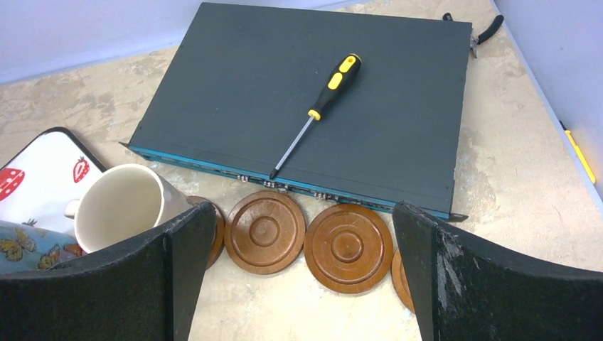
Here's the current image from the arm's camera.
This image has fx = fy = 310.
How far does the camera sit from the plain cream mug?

333 mm

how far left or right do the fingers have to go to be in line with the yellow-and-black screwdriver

47 mm right

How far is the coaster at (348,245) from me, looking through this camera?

382 mm

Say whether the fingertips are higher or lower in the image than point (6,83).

Lower

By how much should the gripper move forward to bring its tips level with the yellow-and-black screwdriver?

267 mm

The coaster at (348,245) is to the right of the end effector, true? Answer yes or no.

Yes

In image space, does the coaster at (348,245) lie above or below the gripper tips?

Below

